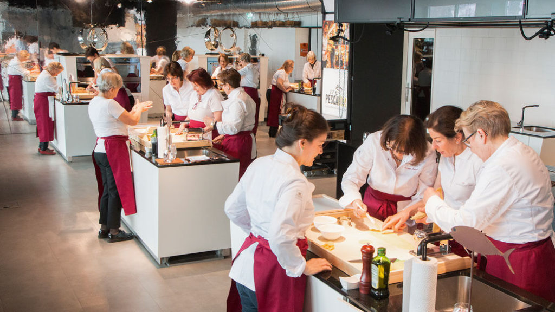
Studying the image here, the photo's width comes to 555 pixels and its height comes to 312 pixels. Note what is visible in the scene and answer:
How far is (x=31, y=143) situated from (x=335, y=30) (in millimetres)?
6387

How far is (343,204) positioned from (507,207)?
1.03m

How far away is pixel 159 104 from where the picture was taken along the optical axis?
42.2ft

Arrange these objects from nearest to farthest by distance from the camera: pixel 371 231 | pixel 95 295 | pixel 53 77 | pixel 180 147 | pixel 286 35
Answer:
pixel 371 231 → pixel 95 295 → pixel 180 147 → pixel 53 77 → pixel 286 35

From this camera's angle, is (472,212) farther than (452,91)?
No

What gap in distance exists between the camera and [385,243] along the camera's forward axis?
2.79 metres

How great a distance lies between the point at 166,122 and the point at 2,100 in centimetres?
790

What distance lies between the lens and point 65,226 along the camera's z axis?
5.72m

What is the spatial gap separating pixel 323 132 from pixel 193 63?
33.7 feet

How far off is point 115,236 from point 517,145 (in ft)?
13.0

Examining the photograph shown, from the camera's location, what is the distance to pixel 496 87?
829 centimetres

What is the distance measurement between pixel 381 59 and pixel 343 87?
60 cm

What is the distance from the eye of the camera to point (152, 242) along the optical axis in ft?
15.7

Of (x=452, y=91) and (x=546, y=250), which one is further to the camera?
(x=452, y=91)

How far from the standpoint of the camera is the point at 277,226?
2.30 metres

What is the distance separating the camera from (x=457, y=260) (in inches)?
97.8

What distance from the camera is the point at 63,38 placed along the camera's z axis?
470 inches

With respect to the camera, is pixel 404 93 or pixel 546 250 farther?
pixel 404 93

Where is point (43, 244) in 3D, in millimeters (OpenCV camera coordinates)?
(-2186, 821, 5215)

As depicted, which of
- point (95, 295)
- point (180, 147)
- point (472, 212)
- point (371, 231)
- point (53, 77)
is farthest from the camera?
point (53, 77)

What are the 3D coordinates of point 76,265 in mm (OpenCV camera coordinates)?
(-1703, 924, 4730)

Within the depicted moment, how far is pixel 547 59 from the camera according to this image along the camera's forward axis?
7.41m

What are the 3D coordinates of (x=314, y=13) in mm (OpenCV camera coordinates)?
(738, -2828, 11117)
